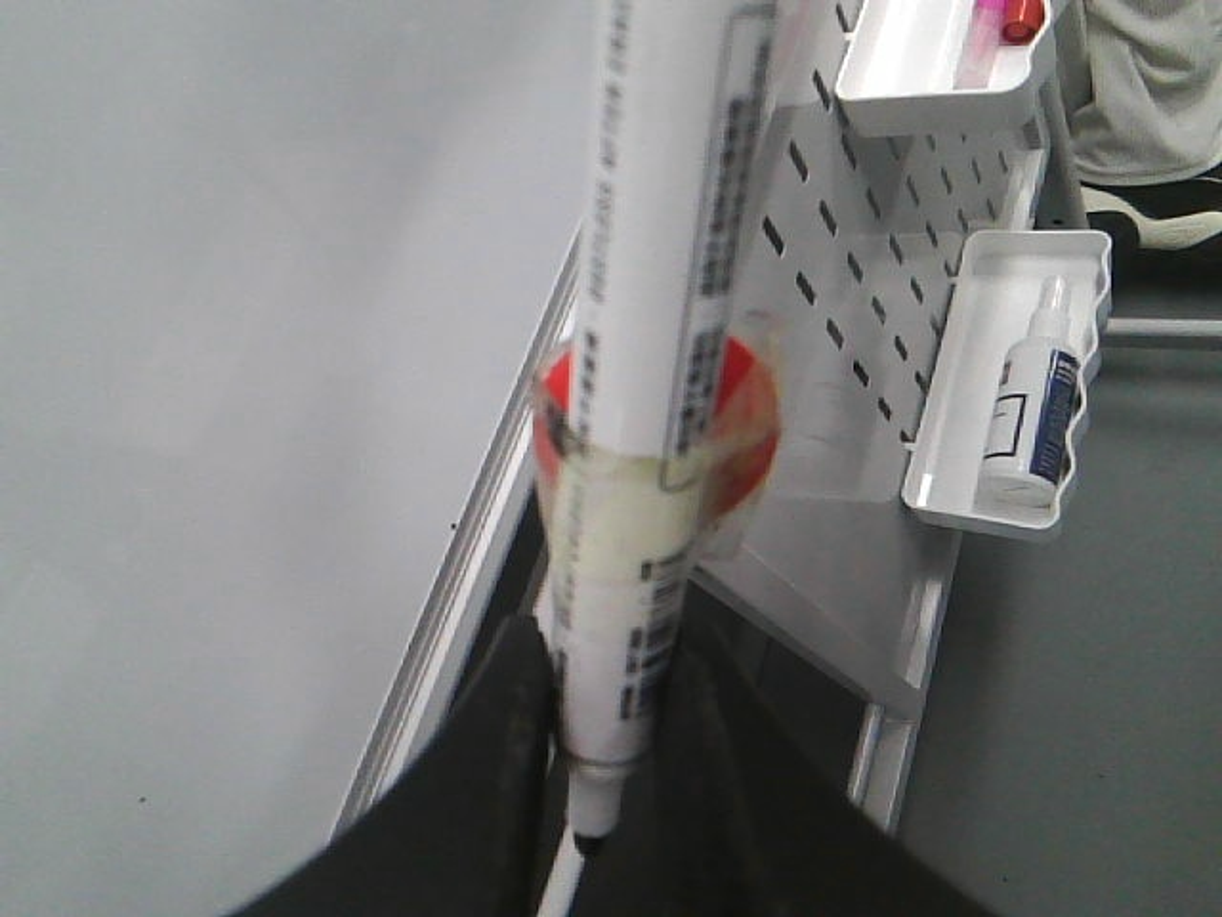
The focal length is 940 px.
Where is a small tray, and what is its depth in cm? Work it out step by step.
Location: (946, 505)
Edges: (936, 359), (1086, 394)
Size in the image = sqrt((1086 - 936)**2 + (394 - 359)**2) = 154 px
True size ~ 8.8 cm
Distance = focal length * true size / size in the image = 940 * 8.8 / 154 = 53.7 cm
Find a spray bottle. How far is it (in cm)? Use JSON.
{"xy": [1035, 409], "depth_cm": 53.1}
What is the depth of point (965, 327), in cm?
60.2
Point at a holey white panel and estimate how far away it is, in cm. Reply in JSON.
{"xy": [860, 287], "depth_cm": 48.9}
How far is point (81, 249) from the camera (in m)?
0.18
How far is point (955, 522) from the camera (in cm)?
55.3
